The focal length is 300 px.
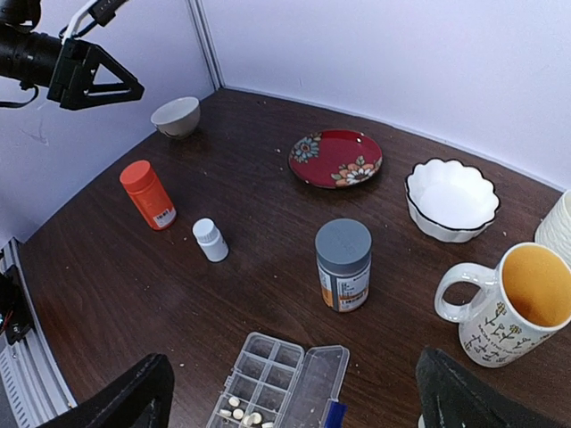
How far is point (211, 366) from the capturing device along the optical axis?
306mm

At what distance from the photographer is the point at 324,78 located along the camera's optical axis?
630 mm

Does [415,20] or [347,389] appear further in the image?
[415,20]

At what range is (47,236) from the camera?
0.501 meters

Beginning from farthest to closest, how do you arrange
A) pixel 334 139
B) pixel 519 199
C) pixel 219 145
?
pixel 219 145
pixel 334 139
pixel 519 199

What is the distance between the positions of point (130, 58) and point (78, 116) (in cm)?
19.5

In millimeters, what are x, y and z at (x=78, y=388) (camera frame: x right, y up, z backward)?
(-282, -237, -288)

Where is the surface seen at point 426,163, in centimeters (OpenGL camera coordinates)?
(20.4, 7.2, -41.6)

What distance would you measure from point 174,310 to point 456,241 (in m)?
0.382

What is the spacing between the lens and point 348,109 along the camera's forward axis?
2.138 ft

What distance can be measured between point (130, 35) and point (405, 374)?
0.859 metres

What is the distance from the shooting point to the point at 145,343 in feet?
1.087

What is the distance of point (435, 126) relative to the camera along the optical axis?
533mm

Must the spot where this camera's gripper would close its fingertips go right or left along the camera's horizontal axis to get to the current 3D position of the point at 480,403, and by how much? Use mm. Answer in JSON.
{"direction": "right", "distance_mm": 48}

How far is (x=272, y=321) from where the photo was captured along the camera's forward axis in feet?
1.104

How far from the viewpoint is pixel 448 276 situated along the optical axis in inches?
9.71

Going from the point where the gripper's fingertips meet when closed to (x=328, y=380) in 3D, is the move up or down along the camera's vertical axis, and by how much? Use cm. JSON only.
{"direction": "down", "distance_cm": 9.1}

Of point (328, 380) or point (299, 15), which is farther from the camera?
point (299, 15)

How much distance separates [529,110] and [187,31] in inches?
32.81

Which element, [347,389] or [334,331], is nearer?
[347,389]

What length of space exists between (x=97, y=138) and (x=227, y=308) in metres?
0.575

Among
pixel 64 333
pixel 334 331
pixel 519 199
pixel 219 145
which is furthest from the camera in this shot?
pixel 219 145

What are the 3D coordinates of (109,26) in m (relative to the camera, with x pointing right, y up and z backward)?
(-0.428, 0.440, -0.535)

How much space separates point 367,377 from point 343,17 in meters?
0.591

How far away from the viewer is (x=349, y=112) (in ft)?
2.120

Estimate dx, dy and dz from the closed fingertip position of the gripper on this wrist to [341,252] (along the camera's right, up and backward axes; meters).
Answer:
(0.043, 0.019, -0.169)

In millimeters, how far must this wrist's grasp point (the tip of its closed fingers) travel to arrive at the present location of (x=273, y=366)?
224
